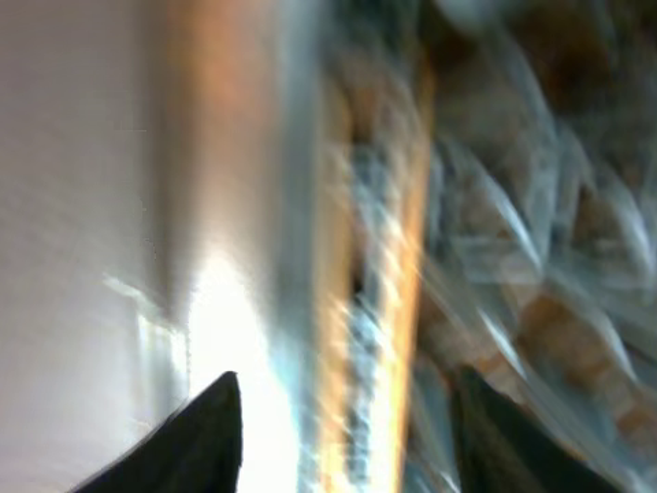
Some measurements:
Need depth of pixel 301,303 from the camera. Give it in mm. Approximately 212 millimetres.
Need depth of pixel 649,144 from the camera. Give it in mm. Approximately 199 millimetres.
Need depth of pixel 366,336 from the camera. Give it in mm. Approximately 217 millimetres.
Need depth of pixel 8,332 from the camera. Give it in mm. Approximately 206 millimetres.
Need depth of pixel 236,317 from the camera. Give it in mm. Approximately 207 millimetres.
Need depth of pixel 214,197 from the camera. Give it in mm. Approximately 194 millimetres.
